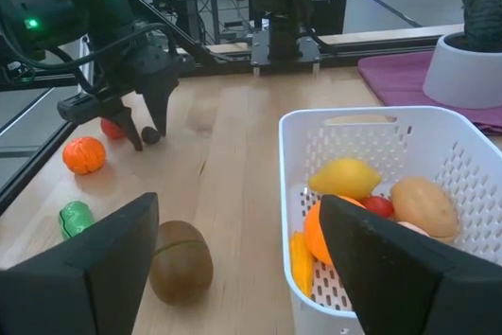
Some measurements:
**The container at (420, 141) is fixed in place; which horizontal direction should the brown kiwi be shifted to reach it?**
Right

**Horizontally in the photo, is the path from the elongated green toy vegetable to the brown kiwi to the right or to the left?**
Right

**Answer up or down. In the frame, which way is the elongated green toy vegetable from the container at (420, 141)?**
Down

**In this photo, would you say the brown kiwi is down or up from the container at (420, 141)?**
Down

